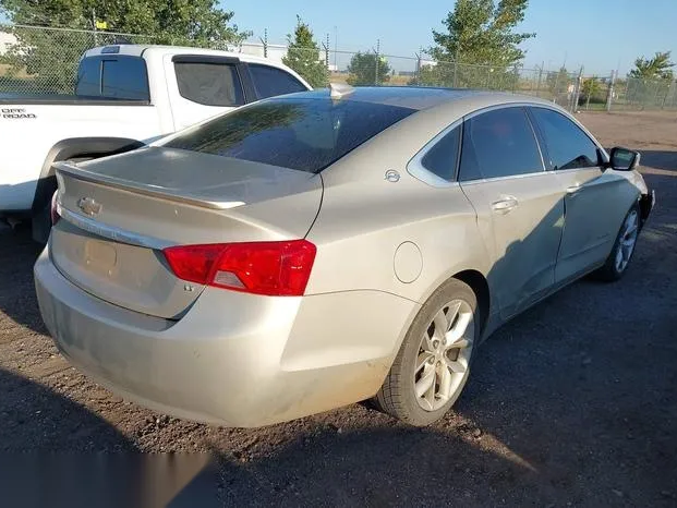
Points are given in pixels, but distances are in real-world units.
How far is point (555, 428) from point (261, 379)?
169cm

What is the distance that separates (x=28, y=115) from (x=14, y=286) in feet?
4.42

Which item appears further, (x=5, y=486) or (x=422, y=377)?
(x=422, y=377)

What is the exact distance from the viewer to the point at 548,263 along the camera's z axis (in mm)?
3889

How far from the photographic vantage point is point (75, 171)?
8.93 feet

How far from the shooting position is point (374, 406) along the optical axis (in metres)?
2.94

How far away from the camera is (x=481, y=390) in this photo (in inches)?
133

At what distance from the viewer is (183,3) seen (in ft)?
48.6

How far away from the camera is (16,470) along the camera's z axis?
8.43 ft

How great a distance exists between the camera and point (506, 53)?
2782 centimetres

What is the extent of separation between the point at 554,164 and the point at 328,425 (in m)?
2.35

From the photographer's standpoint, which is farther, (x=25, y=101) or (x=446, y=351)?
(x=25, y=101)

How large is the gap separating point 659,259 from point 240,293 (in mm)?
5269

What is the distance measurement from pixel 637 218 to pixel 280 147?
12.9ft

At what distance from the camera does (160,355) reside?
2238mm

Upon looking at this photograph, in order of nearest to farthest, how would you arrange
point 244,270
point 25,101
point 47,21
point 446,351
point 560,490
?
point 244,270
point 560,490
point 446,351
point 25,101
point 47,21

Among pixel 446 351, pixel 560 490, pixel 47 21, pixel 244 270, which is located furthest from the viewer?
pixel 47 21

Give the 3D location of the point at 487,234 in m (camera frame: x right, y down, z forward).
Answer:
(0.80, -0.10, 3.14)

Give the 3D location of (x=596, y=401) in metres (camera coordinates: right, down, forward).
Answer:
(1.45, 0.83, 3.30)

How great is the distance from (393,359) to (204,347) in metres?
0.88

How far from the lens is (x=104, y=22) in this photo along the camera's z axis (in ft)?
48.2

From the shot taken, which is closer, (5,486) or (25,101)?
(5,486)

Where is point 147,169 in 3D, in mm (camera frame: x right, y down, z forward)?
(-875, -388, 2696)
